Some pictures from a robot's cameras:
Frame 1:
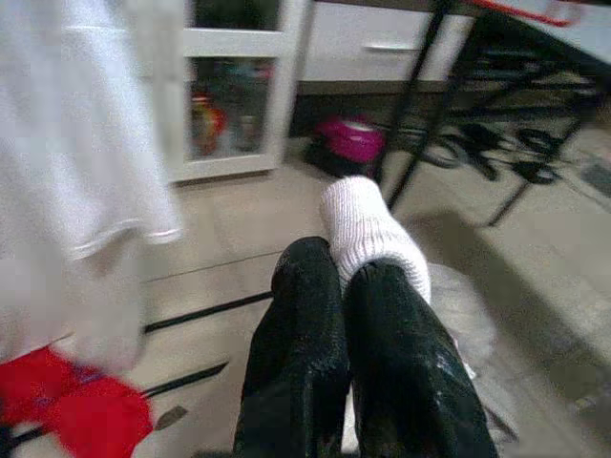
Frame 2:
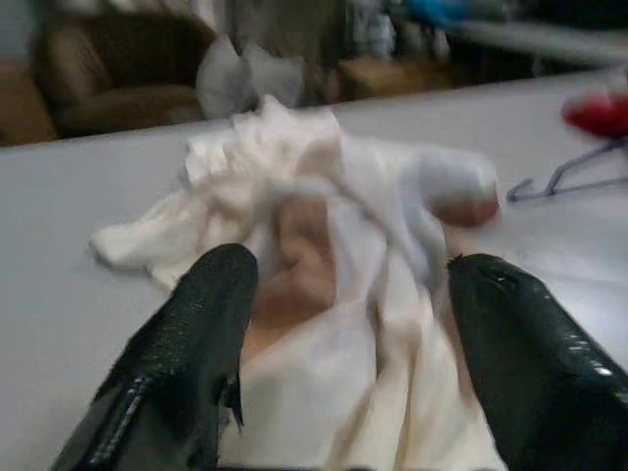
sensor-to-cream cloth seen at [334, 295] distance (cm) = 23.4
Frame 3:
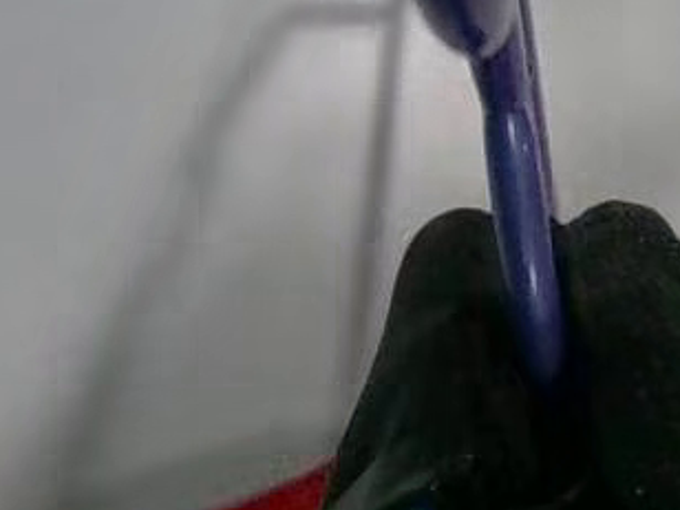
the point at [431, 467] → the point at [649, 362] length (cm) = 1.8
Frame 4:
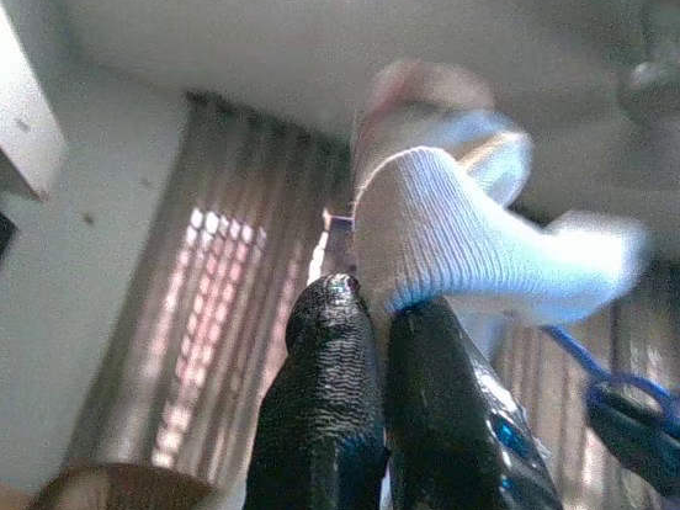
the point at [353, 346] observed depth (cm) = 6.9
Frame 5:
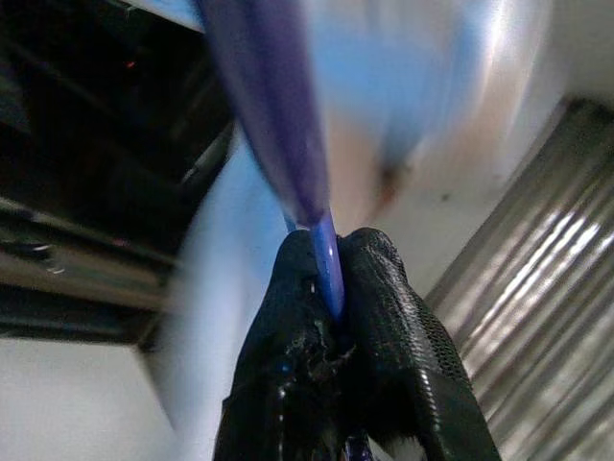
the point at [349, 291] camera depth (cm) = 6.9
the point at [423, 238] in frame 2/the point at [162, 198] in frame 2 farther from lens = point at [162, 198] in frame 2
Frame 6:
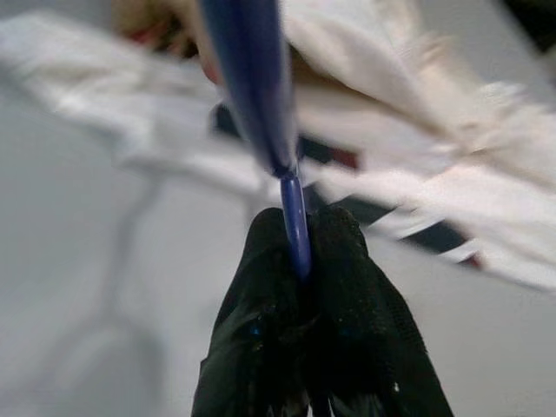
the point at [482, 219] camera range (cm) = 27.9
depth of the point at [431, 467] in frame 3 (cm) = 6.1
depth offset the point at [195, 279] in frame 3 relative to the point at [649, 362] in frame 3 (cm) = 17.1
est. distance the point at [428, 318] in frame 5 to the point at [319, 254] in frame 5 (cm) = 2.1
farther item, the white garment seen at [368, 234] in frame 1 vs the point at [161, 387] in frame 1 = point at [161, 387] in frame 1
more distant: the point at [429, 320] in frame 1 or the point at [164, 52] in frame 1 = point at [164, 52] in frame 1
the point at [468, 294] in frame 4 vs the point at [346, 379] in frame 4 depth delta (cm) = 2.1
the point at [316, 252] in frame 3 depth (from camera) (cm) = 24.4
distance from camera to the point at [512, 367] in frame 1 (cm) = 91.8
